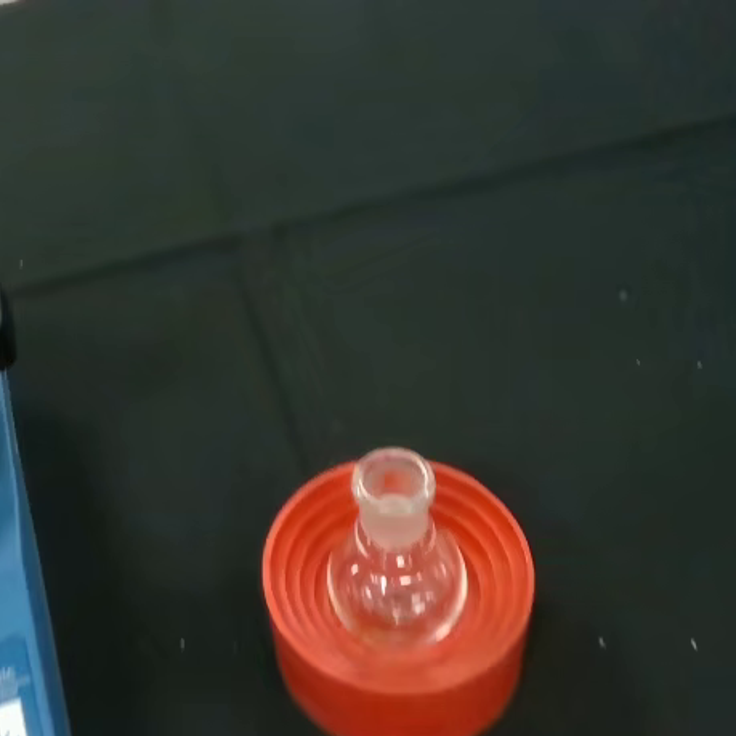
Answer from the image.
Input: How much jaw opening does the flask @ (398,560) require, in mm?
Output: 44 millimetres wide.
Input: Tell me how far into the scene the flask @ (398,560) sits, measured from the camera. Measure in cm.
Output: Roughly 33.1 centimetres from the viewpoint.
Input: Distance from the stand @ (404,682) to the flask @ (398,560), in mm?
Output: I get 39 millimetres.
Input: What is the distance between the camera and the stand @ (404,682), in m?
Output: Roughly 0.321 metres.
